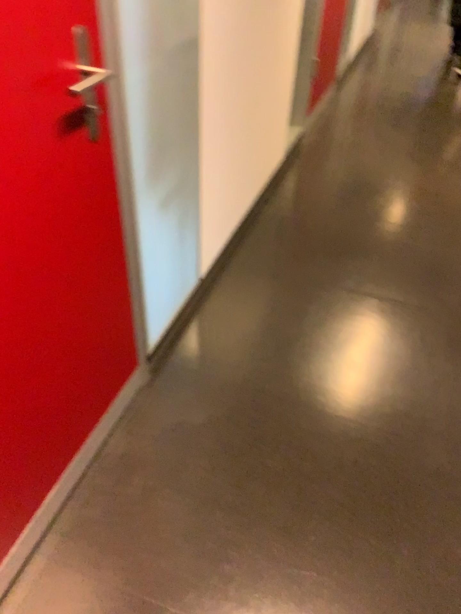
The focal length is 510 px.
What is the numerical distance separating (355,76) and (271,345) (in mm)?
3555

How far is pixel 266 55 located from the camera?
226 centimetres

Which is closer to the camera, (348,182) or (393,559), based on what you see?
(393,559)

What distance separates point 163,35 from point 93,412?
1.05 metres

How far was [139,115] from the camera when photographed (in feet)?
4.26

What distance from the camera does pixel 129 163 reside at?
4.34 ft

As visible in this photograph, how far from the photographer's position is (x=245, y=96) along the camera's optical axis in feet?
6.97

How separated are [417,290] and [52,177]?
172 cm

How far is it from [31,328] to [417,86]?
4414mm

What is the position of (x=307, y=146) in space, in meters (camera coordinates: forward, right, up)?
(3.38, 0.51, 1.02)

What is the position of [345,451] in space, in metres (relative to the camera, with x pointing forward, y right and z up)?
(1.62, 0.37, -0.48)

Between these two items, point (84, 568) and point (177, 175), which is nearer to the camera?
point (84, 568)

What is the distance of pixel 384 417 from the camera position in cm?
173

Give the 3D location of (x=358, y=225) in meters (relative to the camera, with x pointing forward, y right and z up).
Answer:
(2.65, 0.66, 0.39)

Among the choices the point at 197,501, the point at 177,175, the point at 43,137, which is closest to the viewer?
the point at 43,137

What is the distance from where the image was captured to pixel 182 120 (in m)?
1.59

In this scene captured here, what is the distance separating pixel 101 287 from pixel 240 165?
3.81ft

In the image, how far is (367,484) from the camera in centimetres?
154

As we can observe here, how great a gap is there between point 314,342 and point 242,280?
0.46 meters

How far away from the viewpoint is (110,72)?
1156mm

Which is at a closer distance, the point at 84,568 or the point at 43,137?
the point at 43,137

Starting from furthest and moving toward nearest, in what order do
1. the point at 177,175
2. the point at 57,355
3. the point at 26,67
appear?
the point at 177,175, the point at 57,355, the point at 26,67

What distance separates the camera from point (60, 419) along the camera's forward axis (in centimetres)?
132
